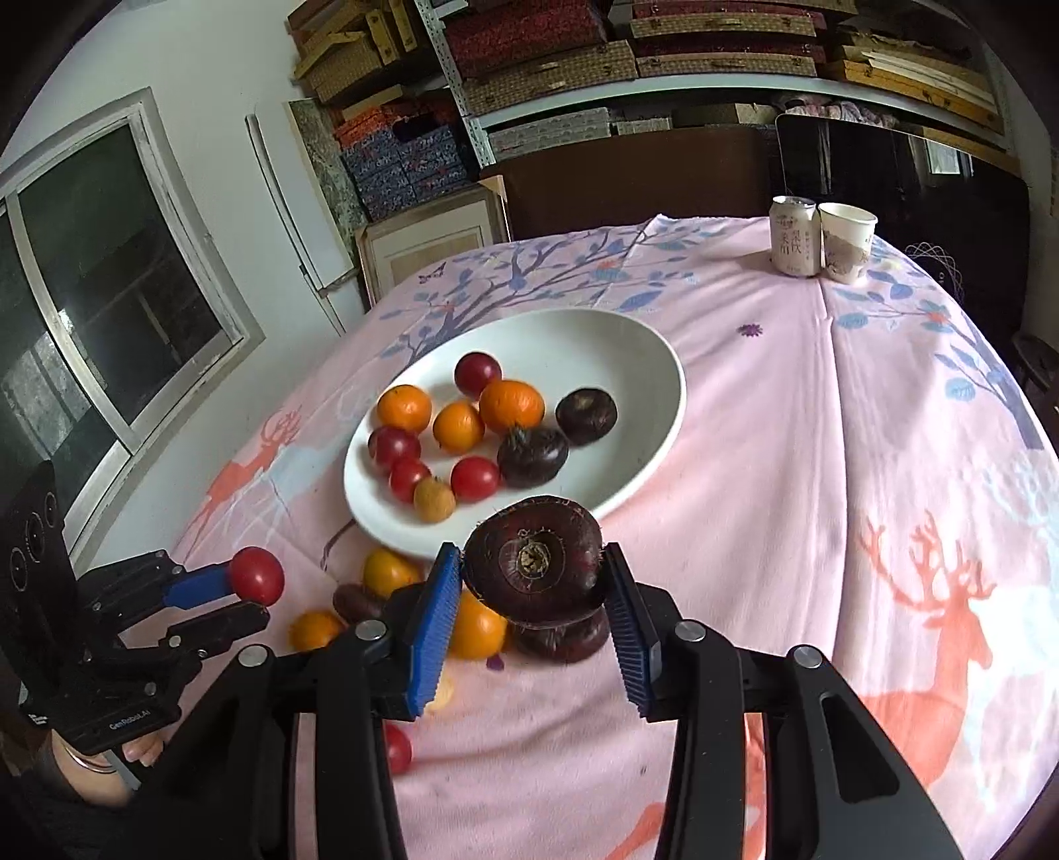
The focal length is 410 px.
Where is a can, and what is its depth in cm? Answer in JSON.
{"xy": [792, 216], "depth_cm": 32.8}
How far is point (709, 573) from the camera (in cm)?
19.1
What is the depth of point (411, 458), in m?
0.278
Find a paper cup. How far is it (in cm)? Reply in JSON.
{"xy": [847, 225], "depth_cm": 28.7}
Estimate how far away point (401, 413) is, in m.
0.312
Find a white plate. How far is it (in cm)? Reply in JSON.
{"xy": [560, 350], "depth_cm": 35.7}
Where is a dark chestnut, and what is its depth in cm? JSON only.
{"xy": [531, 562], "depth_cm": 11.4}
